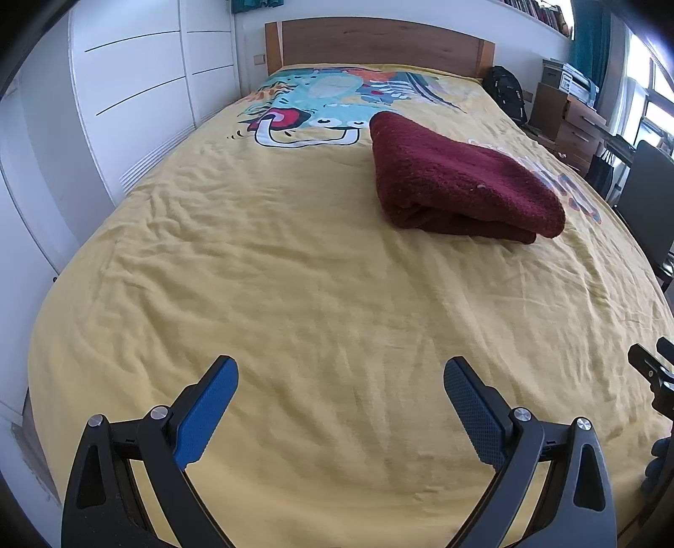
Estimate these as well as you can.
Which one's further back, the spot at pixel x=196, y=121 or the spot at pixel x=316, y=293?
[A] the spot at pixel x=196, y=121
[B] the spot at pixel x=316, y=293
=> A
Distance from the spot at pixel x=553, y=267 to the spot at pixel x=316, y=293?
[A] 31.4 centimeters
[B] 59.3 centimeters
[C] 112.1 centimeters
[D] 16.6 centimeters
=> A
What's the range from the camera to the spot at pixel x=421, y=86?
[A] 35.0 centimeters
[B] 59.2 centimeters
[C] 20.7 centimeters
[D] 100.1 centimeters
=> D
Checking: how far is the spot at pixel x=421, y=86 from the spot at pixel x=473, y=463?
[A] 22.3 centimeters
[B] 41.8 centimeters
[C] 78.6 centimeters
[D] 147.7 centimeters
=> D
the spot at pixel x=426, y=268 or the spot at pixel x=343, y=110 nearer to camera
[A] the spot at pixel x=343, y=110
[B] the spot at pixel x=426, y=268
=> B
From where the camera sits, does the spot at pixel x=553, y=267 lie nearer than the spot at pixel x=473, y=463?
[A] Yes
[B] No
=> B
